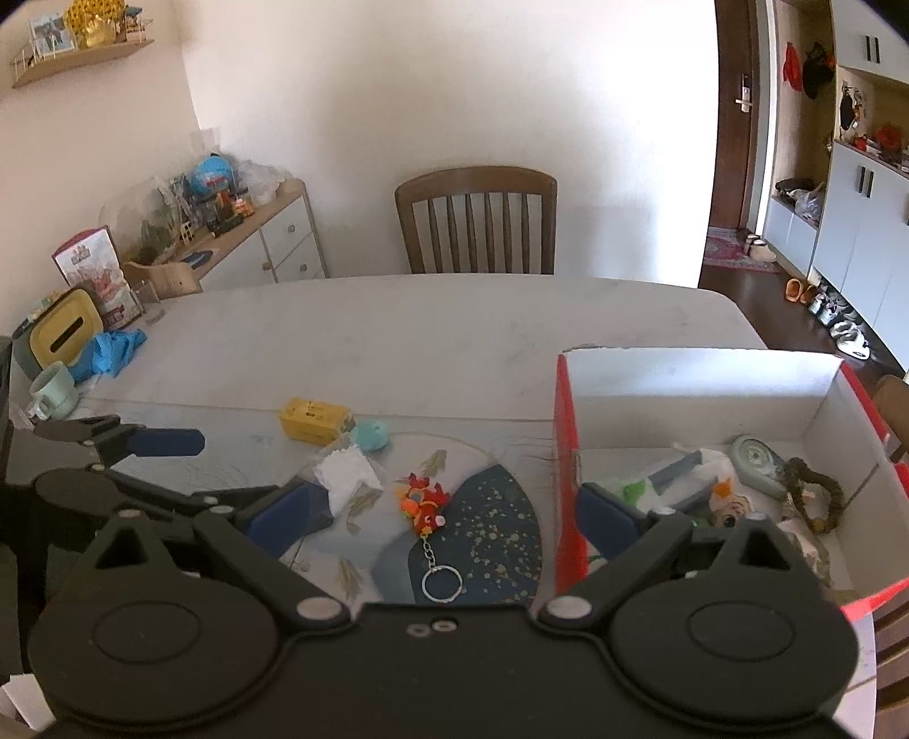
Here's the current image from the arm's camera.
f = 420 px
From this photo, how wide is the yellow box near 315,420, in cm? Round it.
4 cm

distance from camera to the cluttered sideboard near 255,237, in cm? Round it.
97 cm

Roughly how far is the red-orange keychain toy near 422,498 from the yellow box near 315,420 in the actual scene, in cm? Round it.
14 cm

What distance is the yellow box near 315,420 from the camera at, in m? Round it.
0.39 m

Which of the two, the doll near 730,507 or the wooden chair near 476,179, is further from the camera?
The wooden chair

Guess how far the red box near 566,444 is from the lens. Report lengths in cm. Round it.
26 cm

